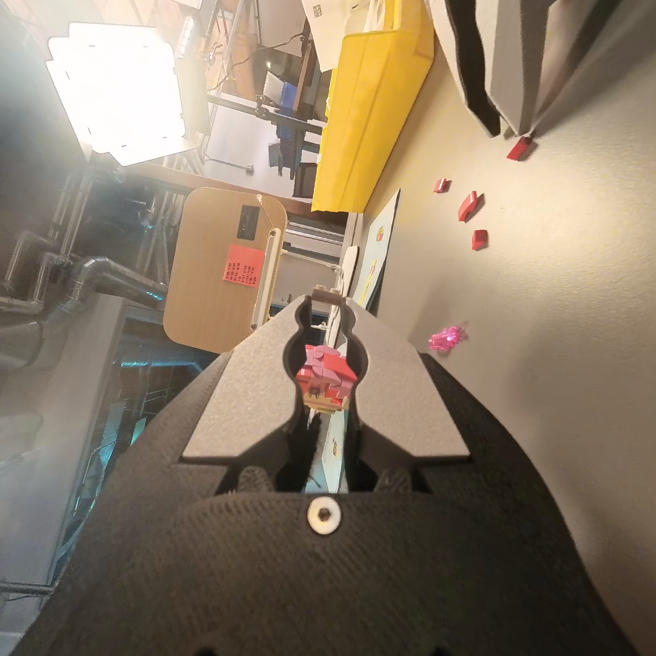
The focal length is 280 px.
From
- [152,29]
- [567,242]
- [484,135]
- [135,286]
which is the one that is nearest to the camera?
[567,242]

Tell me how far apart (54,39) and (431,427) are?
3.069 feet

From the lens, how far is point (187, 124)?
2.737ft

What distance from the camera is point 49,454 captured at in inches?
97.08

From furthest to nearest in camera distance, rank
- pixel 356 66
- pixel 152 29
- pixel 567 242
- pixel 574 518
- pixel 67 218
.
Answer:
pixel 67 218, pixel 152 29, pixel 356 66, pixel 567 242, pixel 574 518

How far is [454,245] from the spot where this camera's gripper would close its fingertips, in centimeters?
9.5

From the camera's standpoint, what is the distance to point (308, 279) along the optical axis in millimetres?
4397

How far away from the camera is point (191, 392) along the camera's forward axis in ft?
0.26

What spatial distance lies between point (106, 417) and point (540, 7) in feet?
14.05

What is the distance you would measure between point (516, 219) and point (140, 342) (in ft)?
15.36

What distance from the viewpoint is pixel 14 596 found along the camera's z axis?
2309 mm

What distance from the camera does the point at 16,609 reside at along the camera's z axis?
90.92 inches

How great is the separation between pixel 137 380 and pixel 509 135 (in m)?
4.96

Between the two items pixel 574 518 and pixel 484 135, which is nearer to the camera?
pixel 574 518

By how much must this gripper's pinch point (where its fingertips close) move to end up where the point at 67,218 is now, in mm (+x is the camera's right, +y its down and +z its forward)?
(-2410, -995, 2394)

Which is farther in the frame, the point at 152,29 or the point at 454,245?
the point at 152,29

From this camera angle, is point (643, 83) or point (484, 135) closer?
point (643, 83)

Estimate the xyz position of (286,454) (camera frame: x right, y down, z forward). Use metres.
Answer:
(-0.011, 0.033, 0.071)

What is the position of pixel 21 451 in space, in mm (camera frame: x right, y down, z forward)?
(-2646, 1068, 2372)

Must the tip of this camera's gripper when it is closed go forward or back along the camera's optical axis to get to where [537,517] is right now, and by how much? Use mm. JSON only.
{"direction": "back", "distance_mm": 99}

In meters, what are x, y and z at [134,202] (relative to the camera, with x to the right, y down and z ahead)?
(-2.174, -1.413, 3.097)

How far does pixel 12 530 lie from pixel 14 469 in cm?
65.6

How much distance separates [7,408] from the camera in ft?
8.01

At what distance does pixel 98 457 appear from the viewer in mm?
3224

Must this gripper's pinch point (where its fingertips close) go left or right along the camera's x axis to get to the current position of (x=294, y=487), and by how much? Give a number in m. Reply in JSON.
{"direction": "left", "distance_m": 0.052}

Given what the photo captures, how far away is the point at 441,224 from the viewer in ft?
0.67

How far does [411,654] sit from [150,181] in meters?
3.74
